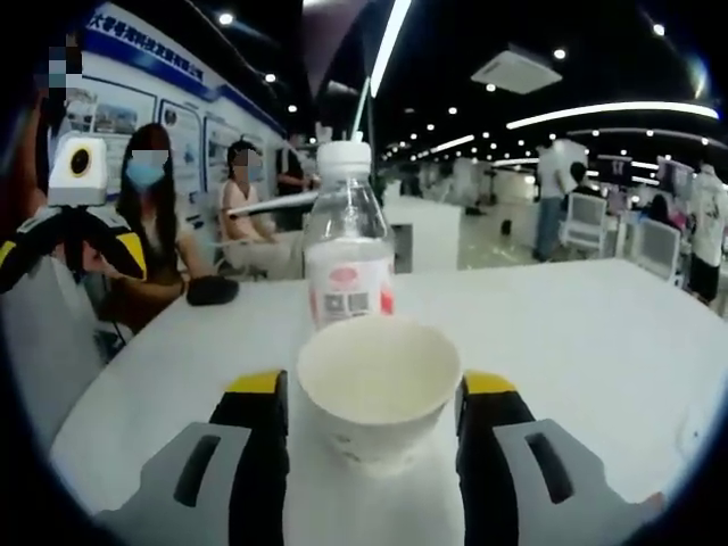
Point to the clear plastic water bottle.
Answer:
(347, 273)

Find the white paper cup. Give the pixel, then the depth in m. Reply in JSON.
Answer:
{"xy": [379, 387], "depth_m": 0.086}

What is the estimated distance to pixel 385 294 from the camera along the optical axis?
0.14 metres

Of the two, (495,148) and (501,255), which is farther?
(495,148)

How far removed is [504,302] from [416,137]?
4.72 metres

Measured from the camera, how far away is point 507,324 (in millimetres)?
247

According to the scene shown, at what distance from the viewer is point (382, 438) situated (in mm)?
73

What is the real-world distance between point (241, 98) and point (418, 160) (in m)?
3.35

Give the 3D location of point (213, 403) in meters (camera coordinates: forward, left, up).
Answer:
(0.145, 0.129, -0.111)

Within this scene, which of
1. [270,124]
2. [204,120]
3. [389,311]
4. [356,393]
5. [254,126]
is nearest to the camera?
[356,393]

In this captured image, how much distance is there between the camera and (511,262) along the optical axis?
2.74 m

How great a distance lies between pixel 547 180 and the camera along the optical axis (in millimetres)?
2388

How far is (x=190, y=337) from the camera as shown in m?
0.23

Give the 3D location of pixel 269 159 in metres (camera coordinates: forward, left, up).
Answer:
(3.854, 1.850, 1.992)

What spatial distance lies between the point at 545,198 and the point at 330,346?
3456 mm

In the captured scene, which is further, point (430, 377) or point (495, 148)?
point (495, 148)

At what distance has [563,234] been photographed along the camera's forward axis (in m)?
1.80

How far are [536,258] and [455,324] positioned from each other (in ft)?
11.11

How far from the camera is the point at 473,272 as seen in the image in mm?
414
